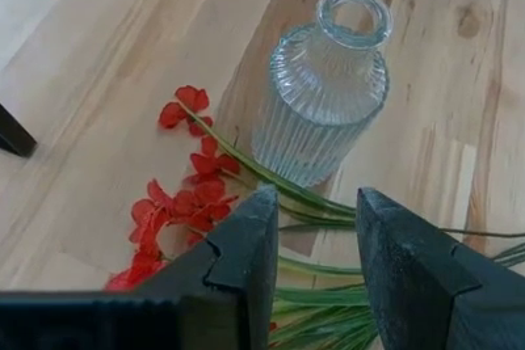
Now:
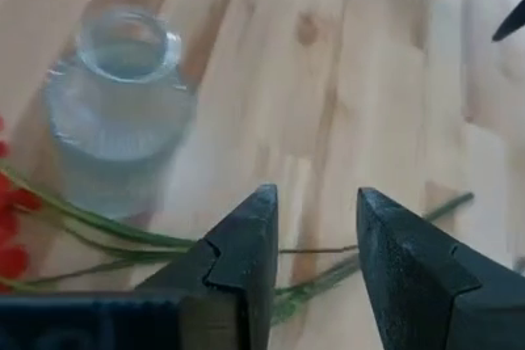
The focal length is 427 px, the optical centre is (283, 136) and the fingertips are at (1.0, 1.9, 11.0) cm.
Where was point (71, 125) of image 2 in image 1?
[296, 88]
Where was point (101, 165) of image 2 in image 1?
[315, 127]
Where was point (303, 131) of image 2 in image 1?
[467, 119]
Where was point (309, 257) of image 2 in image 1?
[480, 240]
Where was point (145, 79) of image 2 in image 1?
[367, 47]
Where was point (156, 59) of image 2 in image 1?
[377, 30]
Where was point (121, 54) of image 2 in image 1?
[349, 24]
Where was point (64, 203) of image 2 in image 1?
[261, 169]
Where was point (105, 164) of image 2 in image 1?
[319, 125]
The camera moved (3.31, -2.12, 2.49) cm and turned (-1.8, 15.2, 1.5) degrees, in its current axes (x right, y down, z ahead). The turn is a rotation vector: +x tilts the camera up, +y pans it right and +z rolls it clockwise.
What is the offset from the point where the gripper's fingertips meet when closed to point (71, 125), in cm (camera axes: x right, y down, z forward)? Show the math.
Match in image 1: (296, 88)
Lens distortion: small
Corrected for the turn = (296, 88) rotated by (1.8, -15.2, -1.5) degrees = (179, 74)
Parallax in x = 179 - 71 = 108 px
Pixels from centre = 179 - 283 = -104 px
Depth = (focal length × move right - pixels from centre × move ahead) / parallax = (427 × 3.31 - (-104) × 2.49) / 108 = (1413.37 - (-258.96)) / 108 = 1672.33 / 108 = 15.5 cm
Right of the camera = (x - centre x) × depth / focal length = (71 - 283) × 15.5 / 427 = -7.7 cm
Down from the camera = (y - centre y) × depth / focal length = (125 - 136) × 15.5 / 427 = -0.4 cm
From the fingertips = (right, down, depth) - fingertips = (-7.7, -0.4, 15.5) - (1.0, 1.9, 11.0) = (-8.7, -2.3, 4.5) cm
Would the fingertips close on that exact spot? no
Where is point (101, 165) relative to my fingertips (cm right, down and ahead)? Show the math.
Match in image 1: (315, 127)
Lens distortion: small
Corrected for the turn = (315, 127) rotated by (1.8, -15.2, -1.5) degrees = (200, 114)
Parallax in x = 200 - 101 = 99 px
Pixels from centre = 200 - 283 = -83 px
Depth = (focal length × move right - pixels from centre × move ahead) / parallax = (427 × 3.31 - (-83) × 2.49) / 99 = (1413.37 - (-206.67)) / 99 = 1620.04 / 99 = 16.4 cm
Right of the camera = (x - centre x) × depth / focal length = (101 - 283) × 16.4 / 427 = -7.0 cm
Down from the camera = (y - centre y) × depth / focal length = (165 - 136) × 16.4 / 427 = 1.1 cm
From the fingertips = (right, down, depth) - fingertips = (-7.0, 1.1, 16.4) - (1.0, 1.9, 11.0) = (-8.0, -0.8, 5.4) cm
Would the fingertips close on that exact spot? no
